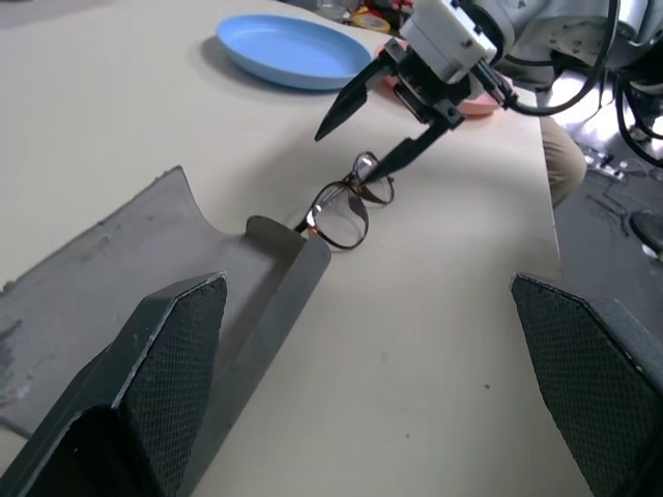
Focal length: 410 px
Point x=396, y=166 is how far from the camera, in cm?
Around 31.7cm.
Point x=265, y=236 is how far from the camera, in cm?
Around 26.9cm.
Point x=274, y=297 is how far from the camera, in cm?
Around 21.5cm.
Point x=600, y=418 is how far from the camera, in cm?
Around 6.9cm.
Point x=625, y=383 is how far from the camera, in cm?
Around 6.3cm.
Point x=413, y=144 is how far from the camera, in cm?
Around 30.9cm.
